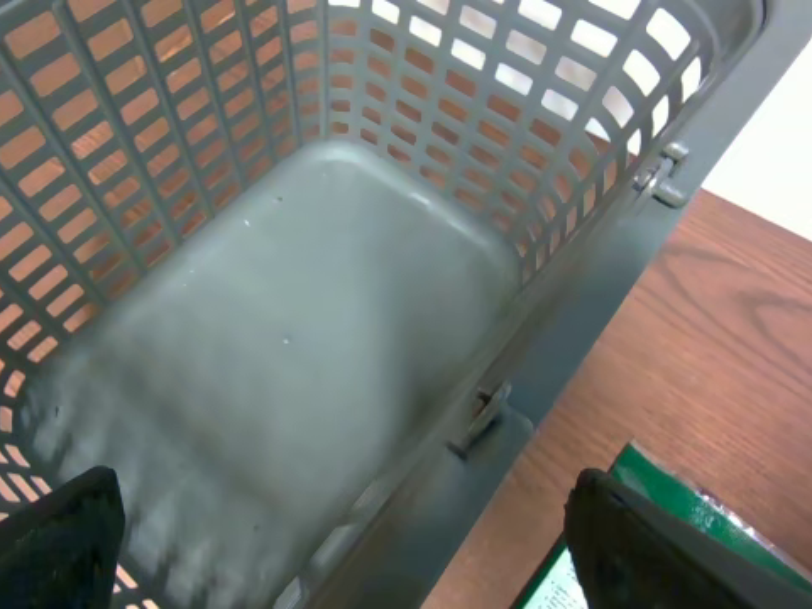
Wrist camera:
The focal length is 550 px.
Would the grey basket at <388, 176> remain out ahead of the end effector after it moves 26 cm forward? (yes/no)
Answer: Yes
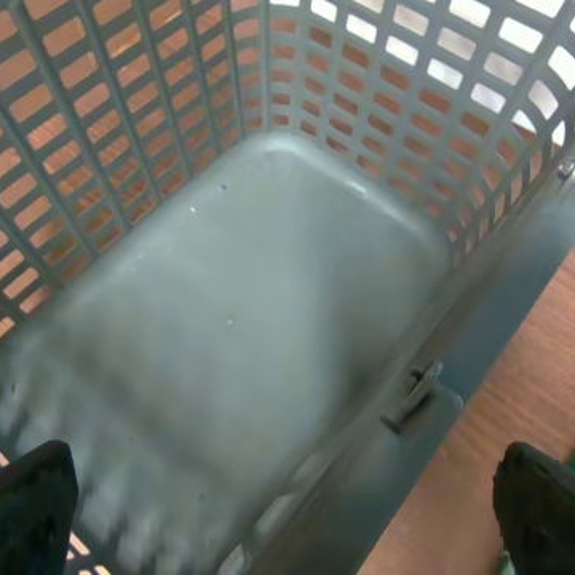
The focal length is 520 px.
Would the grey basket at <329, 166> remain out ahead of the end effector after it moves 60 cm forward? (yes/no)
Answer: No
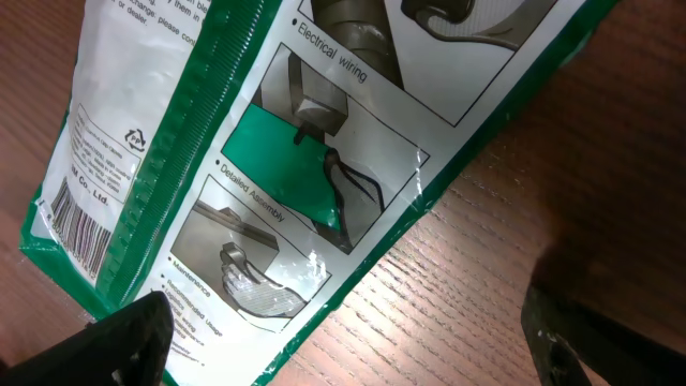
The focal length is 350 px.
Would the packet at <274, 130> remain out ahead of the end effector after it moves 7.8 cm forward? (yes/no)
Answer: No
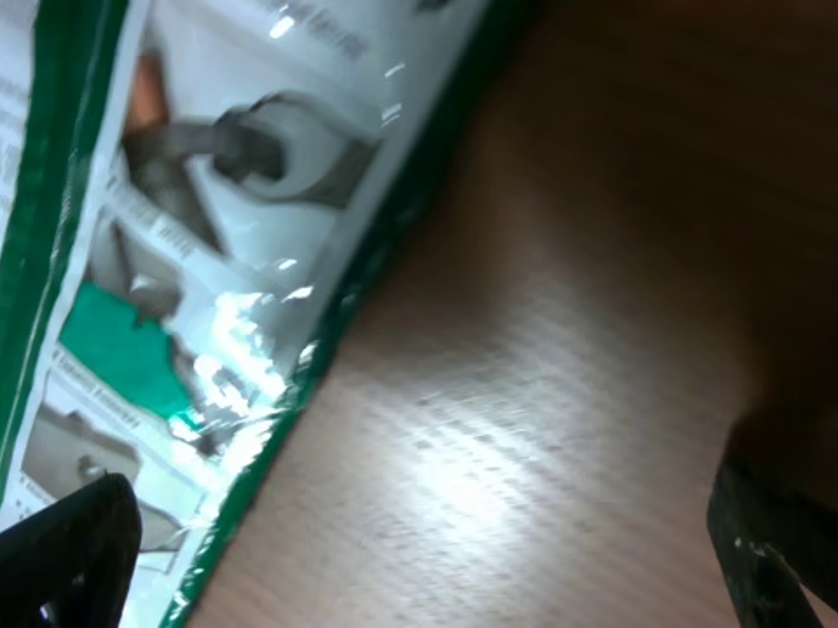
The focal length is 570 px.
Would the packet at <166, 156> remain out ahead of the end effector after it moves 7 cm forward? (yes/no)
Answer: No
